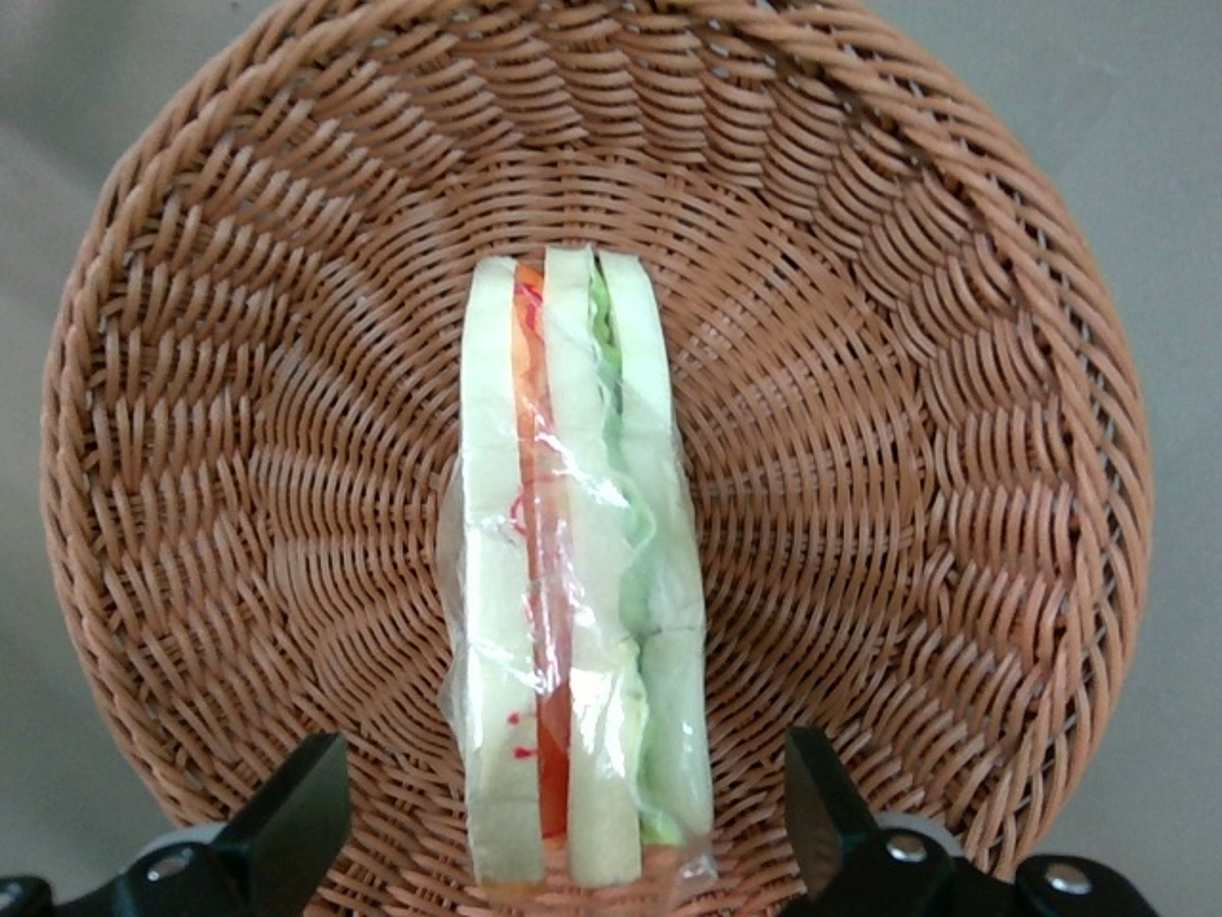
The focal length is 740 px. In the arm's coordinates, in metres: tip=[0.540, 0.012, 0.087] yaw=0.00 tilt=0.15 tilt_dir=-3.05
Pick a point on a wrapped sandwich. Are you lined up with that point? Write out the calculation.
Wrapped sandwich: at (571, 610)
Where the gripper would land: (561, 706)
Error right in the picture ≈ 0.005 m
Error up in the picture ≈ 0.026 m
Picture right, in the arm's axes = (cos(yaw), sin(yaw)) = (cos(0.00), sin(0.00)) = (1.000, 0.000)
Picture up, in the arm's axes = (-sin(yaw), cos(yaw)) = (0.000, 1.000)
Move = error right × picture right + error up × picture up = 0.005 × (1.000, 0.000) + 0.026 × (0.000, 1.000) = (0.005, 0.026) m
Target = tip + move = (0.540, 0.012) + (0.005, 0.026) = (0.545, 0.038) m
Length of the move = √(0.005² + 0.026²) = 0.026 m
Lined up (within 0.02 m)? 0.026 ≥ 0.02, so no
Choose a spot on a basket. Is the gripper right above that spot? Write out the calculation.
Basket: at (915, 438)
Where the gripper would land: (561, 706)
Error right in the picture ≈ 0.090 m
Error up in the picture ≈ 0.050 m
Picture right, in the arm's axes = (cos(yaw), sin(yaw)) = (cos(0.00), sin(0.00)) = (1.000, 0.000)
Picture up, in the arm's axes = (-sin(yaw), cos(yaw)) = (0.000, 1.000)
Move = error right × picture right + error up × picture up = 0.090 × (1.000, 0.000) + 0.050 × (0.000, 1.000) = (0.090, 0.050) m
Target = tip + move = (0.540, 0.012) + (0.090, 0.050) = (0.630, 0.062) m
Length of the move = √(0.090² + 0.050²) = 0.103 m
Lined up (within 0.02 m)? 0.103 ≥ 0.02, so no
